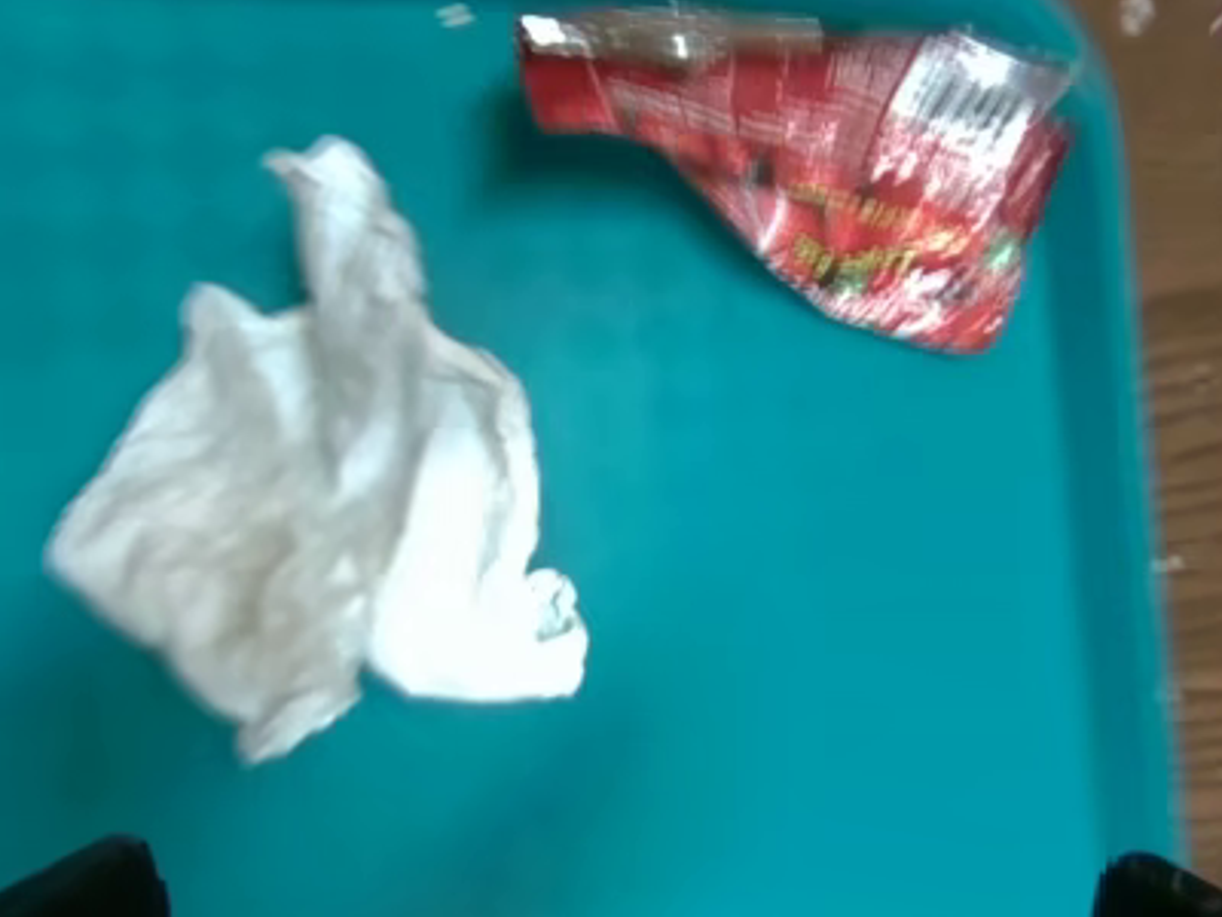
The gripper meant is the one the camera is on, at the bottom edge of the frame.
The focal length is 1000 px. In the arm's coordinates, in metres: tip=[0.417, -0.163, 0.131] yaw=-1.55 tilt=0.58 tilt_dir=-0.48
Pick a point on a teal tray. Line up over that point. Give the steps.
Teal tray: at (713, 875)
Spot straight below the gripper: (449, 715)
Offset right in the image ~ 0.064 m
Offset up in the image ~ -0.040 m
Image right, in the arm's axes = (cos(yaw), sin(yaw)) = (cos(-1.55), sin(-1.55)) = (0.021, -1.000)
Image up, in the arm's axes = (-sin(yaw), cos(yaw)) = (1.000, 0.021)
Move = offset right * image right + offset up * image up = 0.064 * (0.021, -1.000) + (-0.040) * (1.000, 0.021) = (-0.039, -0.065) m
Goal = tip + move = (0.417, -0.163) + (-0.039, -0.065) = (0.378, -0.228) m
Distance to move = sqrt((-0.039)**2 + (-0.065)**2) = 0.076 m
Already lined up (within 0.02 m)? 0.076 >= 0.02, so no
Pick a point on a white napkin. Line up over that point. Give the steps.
White napkin: at (300, 527)
Spot straight below the gripper: (449, 715)
Offset right in the image ~ -0.032 m
Offset up in the image ~ 0.041 m
Image right, in the arm's axes = (cos(yaw), sin(yaw)) = (cos(-1.55), sin(-1.55)) = (0.021, -1.000)
Image up, in the arm's axes = (-sin(yaw), cos(yaw)) = (1.000, 0.021)
Move = offset right * image right + offset up * image up = -0.032 * (0.021, -1.000) + 0.041 * (1.000, 0.021) = (0.040, 0.033) m
Goal = tip + move = (0.417, -0.163) + (0.040, 0.033) = (0.457, -0.130) m
Distance to move = sqrt(0.040**2 + 0.033**2) = 0.052 m
Already lined up (within 0.02 m)? 0.052 >= 0.02, so no
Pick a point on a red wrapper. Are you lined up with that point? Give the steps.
Red wrapper: at (869, 145)
Spot straight below the gripper: (449, 715)
Offset right in the image ~ 0.089 m
Offset up in the image ~ 0.128 m
Image right, in the arm's axes = (cos(yaw), sin(yaw)) = (cos(-1.55), sin(-1.55)) = (0.021, -1.000)
Image up, in the arm's axes = (-sin(yaw), cos(yaw)) = (1.000, 0.021)
Move = offset right * image right + offset up * image up = 0.089 * (0.021, -1.000) + 0.128 * (1.000, 0.021) = (0.130, -0.086) m
Goal = tip + move = (0.417, -0.163) + (0.130, -0.086) = (0.547, -0.249) m
Distance to move = sqrt(0.130**2 + (-0.086)**2) = 0.156 m
Lined up (within 0.02 m)? 0.156 >= 0.02, so no
